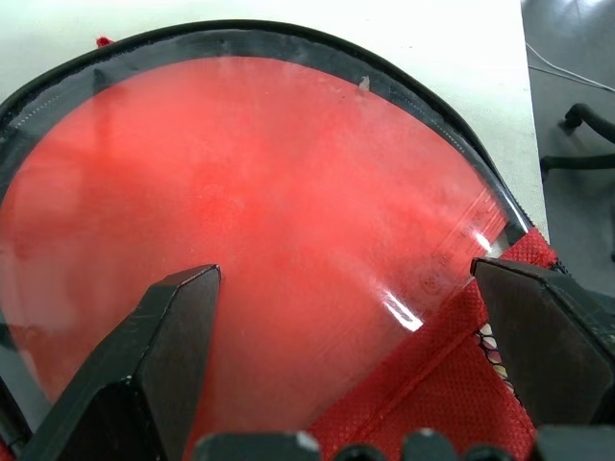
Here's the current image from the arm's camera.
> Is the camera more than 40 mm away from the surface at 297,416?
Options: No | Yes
Yes
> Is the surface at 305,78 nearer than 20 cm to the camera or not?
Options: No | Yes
Yes
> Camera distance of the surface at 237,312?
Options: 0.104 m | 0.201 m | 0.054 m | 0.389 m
0.104 m
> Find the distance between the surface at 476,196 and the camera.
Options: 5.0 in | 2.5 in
5.0 in
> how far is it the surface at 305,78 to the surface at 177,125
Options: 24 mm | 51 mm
51 mm
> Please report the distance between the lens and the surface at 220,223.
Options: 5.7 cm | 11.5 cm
11.5 cm
